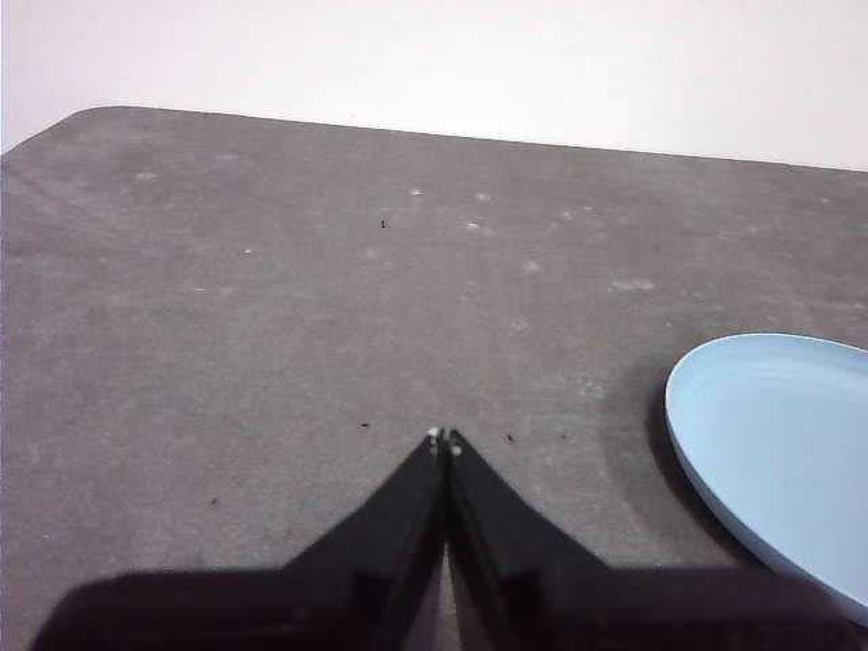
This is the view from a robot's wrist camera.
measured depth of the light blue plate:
33.0 centimeters
